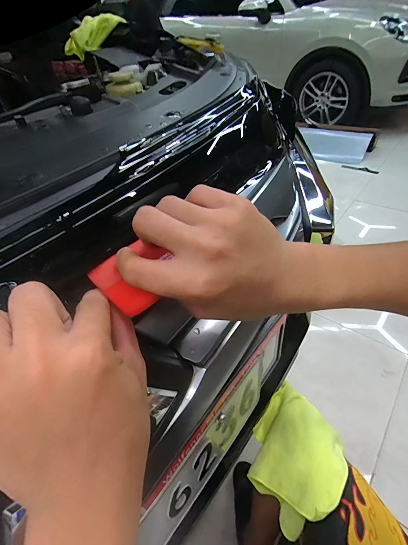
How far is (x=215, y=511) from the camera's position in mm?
863

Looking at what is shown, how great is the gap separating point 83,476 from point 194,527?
967 millimetres

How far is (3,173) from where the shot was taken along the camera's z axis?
0.283m

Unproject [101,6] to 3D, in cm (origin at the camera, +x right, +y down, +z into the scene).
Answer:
(-46.6, -121.0, 125.6)

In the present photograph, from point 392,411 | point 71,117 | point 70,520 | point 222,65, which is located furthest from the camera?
point 392,411

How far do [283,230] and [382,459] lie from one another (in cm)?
95.9

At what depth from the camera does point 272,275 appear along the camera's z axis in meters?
0.200

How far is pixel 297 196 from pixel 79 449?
0.441 meters

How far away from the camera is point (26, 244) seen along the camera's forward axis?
0.687ft

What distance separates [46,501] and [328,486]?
1.508 feet

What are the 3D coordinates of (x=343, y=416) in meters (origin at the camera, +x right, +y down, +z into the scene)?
(0.537, 0.554, 1.064)

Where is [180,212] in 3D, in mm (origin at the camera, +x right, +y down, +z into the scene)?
(-16, -41, 189)

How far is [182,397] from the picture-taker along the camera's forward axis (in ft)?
0.865

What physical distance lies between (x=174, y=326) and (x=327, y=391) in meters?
1.078

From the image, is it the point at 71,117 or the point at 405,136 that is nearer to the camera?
the point at 71,117

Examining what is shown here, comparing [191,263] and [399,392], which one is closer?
[191,263]

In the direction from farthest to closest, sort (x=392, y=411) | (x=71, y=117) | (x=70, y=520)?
(x=392, y=411), (x=71, y=117), (x=70, y=520)

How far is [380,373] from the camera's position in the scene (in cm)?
110.1

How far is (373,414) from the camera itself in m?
1.058

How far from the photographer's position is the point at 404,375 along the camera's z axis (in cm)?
109.2

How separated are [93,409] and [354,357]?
48.24 inches

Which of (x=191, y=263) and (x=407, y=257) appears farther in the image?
(x=407, y=257)

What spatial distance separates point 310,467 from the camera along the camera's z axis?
462 millimetres
